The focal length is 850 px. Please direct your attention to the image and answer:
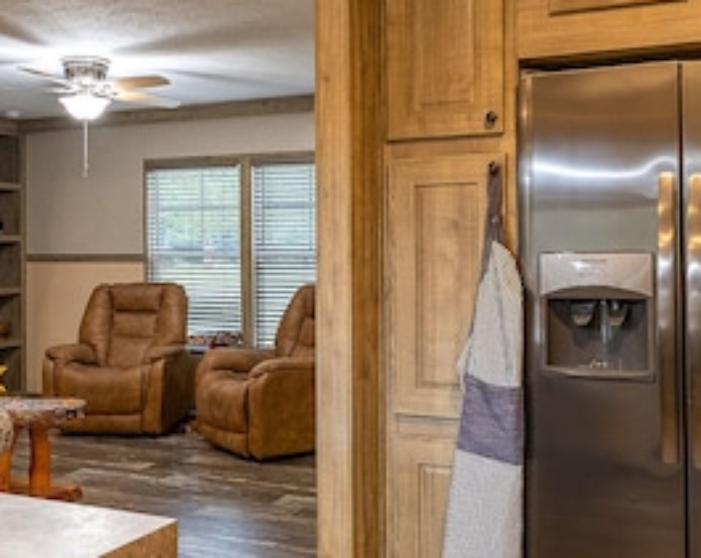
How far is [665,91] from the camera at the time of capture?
1.97 m

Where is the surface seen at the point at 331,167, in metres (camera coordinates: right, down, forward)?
(-0.04, -0.31, 2.34)

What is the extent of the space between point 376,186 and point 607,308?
741 mm

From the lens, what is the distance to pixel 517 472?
217 cm

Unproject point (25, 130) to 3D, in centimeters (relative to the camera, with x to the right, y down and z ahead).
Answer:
(-299, -141, 846)

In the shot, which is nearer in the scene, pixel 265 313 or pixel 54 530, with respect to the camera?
pixel 54 530

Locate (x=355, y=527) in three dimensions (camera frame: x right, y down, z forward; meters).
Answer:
(0.03, 0.67, 2.37)

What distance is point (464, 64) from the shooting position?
7.53ft

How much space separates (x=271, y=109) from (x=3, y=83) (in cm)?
193

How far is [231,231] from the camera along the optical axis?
7.46 m

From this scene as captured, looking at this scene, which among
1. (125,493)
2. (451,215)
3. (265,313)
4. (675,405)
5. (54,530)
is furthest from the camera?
(265,313)

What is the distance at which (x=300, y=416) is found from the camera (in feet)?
18.7

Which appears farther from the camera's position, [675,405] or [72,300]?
[72,300]

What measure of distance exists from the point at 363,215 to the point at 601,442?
88 centimetres

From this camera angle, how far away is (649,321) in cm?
201

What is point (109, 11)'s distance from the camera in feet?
14.9

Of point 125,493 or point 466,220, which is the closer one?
point 466,220

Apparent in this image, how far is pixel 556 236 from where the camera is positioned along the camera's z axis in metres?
2.13

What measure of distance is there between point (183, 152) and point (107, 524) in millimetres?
6772

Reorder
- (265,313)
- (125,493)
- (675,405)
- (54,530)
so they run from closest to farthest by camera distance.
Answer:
1. (54,530)
2. (675,405)
3. (125,493)
4. (265,313)

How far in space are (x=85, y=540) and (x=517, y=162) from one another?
59.5 inches

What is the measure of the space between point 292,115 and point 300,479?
10.3 feet

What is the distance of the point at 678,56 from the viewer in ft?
6.66
